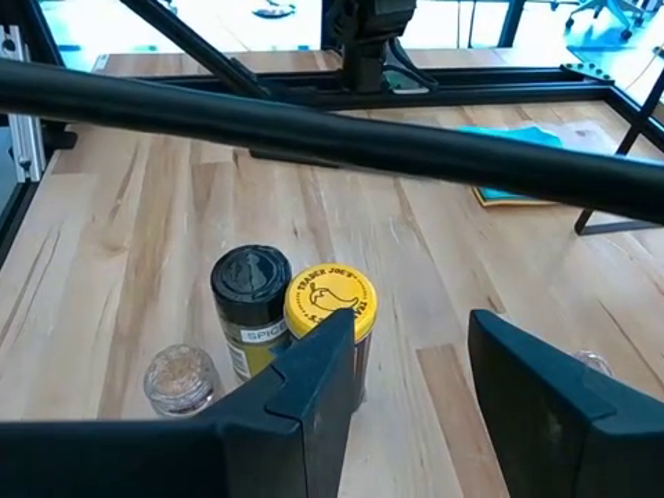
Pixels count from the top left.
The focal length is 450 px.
- Moving left or right — which one takes the gripper toward the yellow lid?
= left
- Hey, is the black-lidded jar off to the right of your fingertips? (yes/no)
= No
